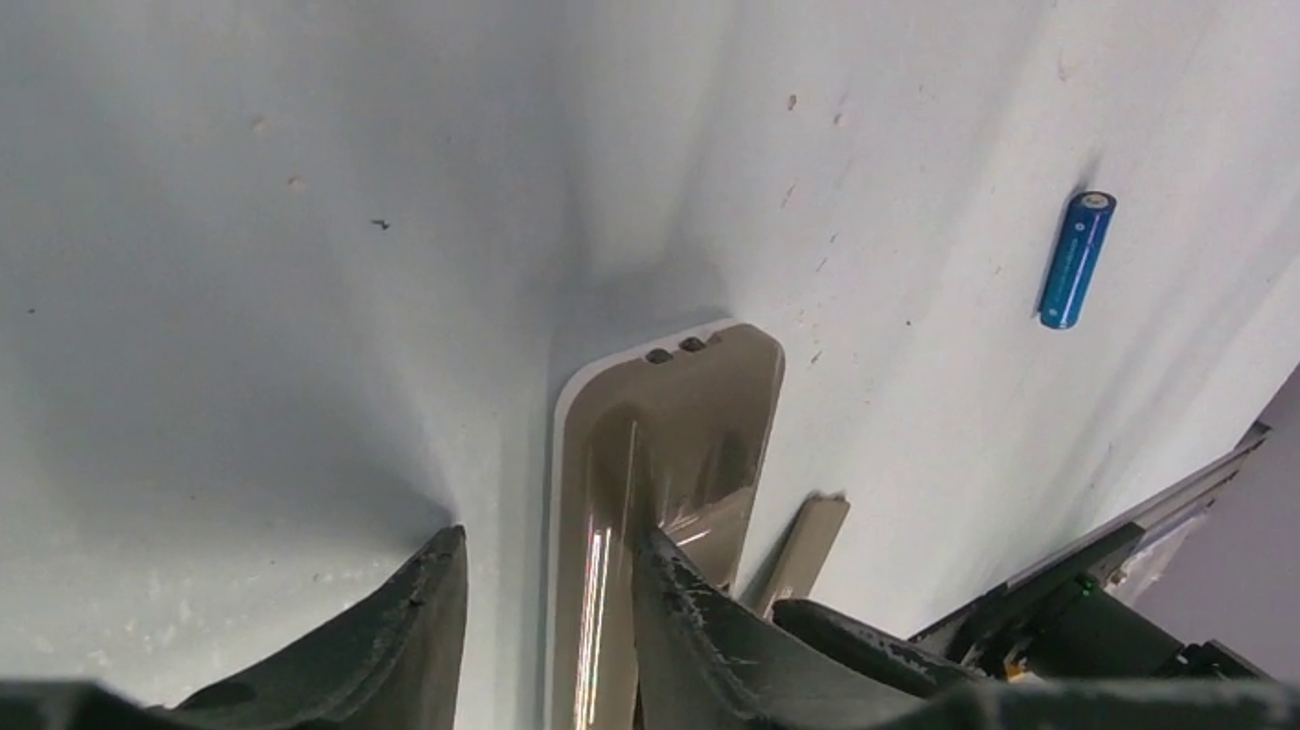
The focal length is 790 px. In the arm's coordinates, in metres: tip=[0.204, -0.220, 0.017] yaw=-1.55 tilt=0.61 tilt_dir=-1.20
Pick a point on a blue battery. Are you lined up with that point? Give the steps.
Blue battery: pixel (1076, 260)
Where the gripper would land if it went straight down: (517, 510)
Offset right in the image ~ 0.185 m
Offset up in the image ~ 0.007 m
Image right, in the arm's axes = (cos(yaw), sin(yaw)) = (cos(-1.55), sin(-1.55)) = (0.021, -1.000)
Image up, in the arm's axes = (-sin(yaw), cos(yaw)) = (1.000, 0.021)
Move = offset right * image right + offset up * image up = 0.185 * (0.021, -1.000) + 0.007 * (1.000, 0.021) = (0.011, -0.185) m
Goal = tip + move = (0.204, -0.220) + (0.011, -0.185) = (0.215, -0.405) m
Length of the move = sqrt(0.011**2 + (-0.185)**2) = 0.185 m
Lined up (within 0.02 m)? 0.185 >= 0.02, so no
